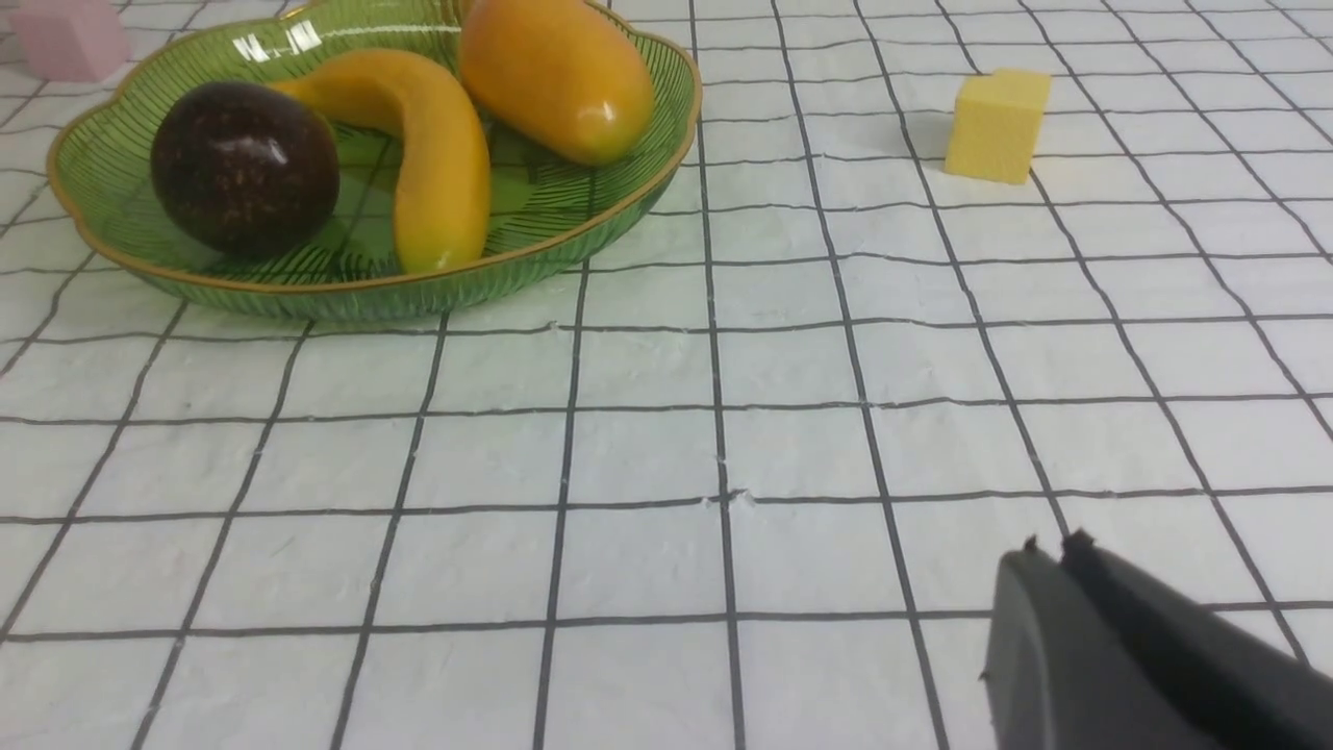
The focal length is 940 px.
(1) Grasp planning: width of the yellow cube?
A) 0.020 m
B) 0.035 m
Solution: B
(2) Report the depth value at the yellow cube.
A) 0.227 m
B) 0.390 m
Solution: B
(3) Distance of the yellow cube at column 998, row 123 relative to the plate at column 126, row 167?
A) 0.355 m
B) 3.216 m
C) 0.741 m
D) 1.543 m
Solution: A
